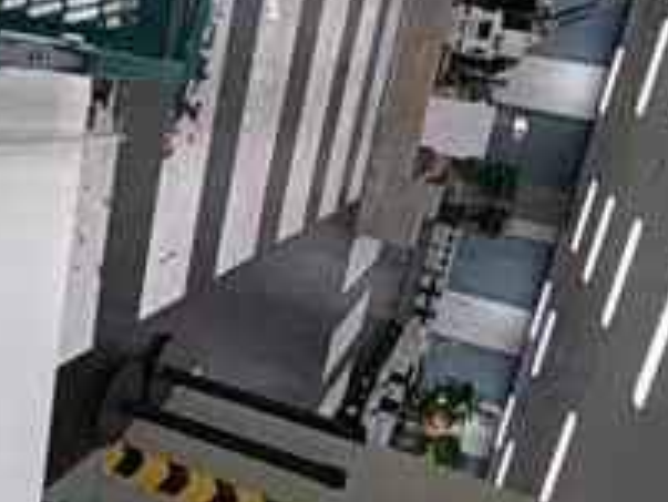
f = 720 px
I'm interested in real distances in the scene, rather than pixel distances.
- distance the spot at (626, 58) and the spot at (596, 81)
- 1.55 m
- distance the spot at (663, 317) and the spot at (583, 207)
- 6.98 m
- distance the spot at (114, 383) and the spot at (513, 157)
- 13.53 m
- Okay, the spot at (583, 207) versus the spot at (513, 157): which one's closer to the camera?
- the spot at (583, 207)
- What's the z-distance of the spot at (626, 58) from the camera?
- 12.97 m
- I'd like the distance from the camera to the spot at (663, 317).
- 6.39 m
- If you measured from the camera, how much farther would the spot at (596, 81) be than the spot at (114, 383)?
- 12.02 m
